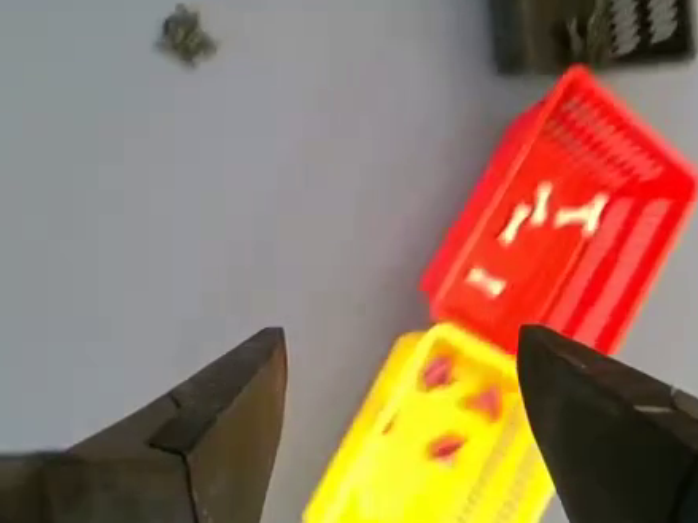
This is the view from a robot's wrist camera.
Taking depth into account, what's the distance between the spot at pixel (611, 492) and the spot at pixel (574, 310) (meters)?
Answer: approx 0.272 m
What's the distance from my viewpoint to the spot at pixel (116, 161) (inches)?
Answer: Depth: 10.7 in.
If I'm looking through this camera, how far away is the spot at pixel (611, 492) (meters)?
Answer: Somewhere near 0.074 m.
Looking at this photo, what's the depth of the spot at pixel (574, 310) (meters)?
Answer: 0.324 m.
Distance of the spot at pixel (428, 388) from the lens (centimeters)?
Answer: I'd estimate 32.0 cm.
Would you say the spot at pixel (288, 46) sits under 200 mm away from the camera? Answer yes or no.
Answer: No
